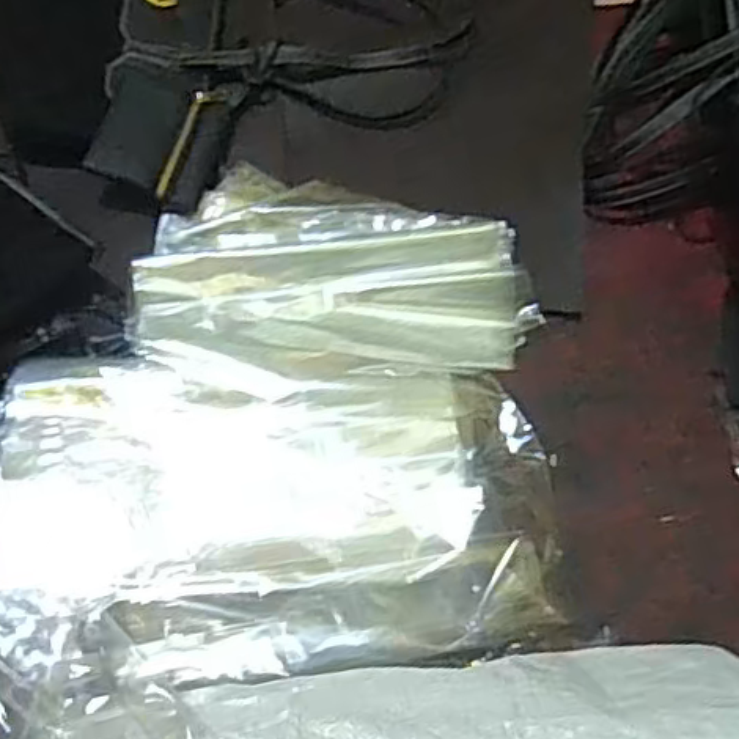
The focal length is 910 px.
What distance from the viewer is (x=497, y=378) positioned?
753 mm

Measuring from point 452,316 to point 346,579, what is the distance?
25.7 centimetres

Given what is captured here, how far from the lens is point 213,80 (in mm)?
876

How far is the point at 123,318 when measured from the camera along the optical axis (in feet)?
2.492

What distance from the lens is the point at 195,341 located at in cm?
74.6

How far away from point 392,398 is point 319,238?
18.2 cm

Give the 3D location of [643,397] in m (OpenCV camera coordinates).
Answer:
(0.232, 0.027, 0.803)

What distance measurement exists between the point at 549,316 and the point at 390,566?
0.275m

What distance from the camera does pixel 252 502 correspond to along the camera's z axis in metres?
0.689

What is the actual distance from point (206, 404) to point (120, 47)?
0.398 m

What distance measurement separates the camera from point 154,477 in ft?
2.242

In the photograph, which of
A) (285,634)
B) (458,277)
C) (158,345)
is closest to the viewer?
(285,634)

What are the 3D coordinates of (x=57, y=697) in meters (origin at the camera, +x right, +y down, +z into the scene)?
(-0.172, 0.180, 0.470)

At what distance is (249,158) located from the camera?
869mm

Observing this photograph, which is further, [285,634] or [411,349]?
[411,349]

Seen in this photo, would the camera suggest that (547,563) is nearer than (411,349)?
Yes

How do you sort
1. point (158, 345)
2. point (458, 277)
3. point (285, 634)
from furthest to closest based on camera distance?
point (458, 277) > point (158, 345) > point (285, 634)

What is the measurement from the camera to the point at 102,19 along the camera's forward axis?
34.84 inches

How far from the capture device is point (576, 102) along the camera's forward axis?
994 millimetres

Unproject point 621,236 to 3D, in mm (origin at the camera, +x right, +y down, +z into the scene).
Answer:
(222, -116, 849)

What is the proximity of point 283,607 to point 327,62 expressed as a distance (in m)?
0.539

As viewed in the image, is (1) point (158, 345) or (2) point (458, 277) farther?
(2) point (458, 277)

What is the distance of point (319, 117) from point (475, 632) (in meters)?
0.519
